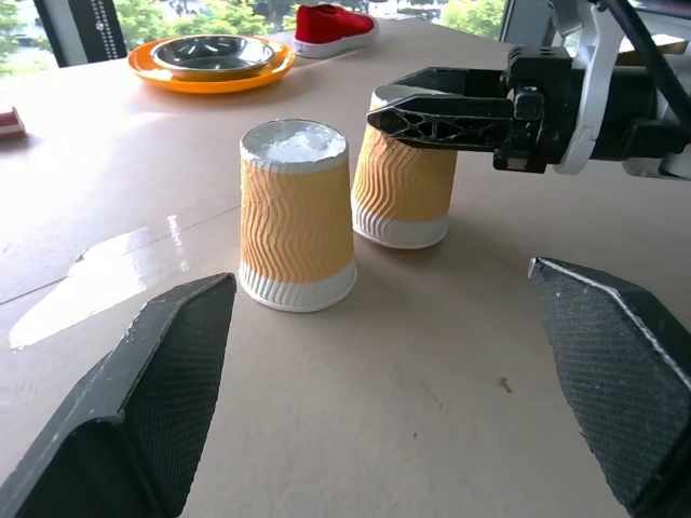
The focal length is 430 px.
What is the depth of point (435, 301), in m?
0.27
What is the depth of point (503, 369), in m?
0.23
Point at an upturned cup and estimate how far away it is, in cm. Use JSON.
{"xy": [297, 216], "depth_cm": 22.0}
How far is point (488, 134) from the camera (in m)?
0.21
